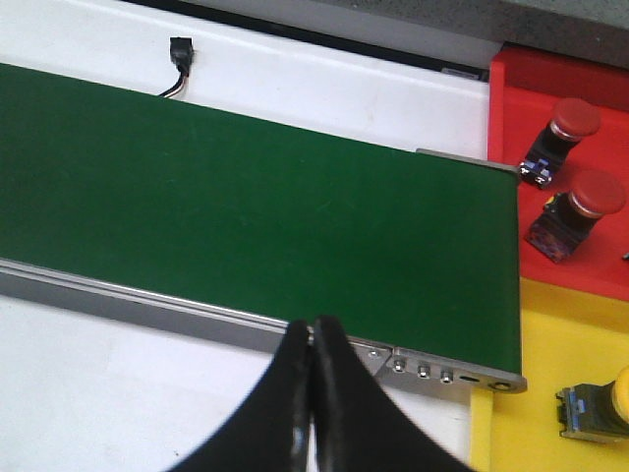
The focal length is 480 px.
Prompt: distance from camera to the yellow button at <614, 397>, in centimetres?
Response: about 27.7 centimetres

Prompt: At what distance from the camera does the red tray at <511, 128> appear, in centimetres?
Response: about 47.0 centimetres

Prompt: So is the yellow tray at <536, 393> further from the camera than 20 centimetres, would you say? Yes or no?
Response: yes

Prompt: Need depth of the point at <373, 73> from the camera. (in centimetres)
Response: about 49.4 centimetres

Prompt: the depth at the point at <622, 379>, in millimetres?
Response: about 276 millimetres

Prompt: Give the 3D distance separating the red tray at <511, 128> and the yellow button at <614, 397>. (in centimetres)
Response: about 27.2 centimetres

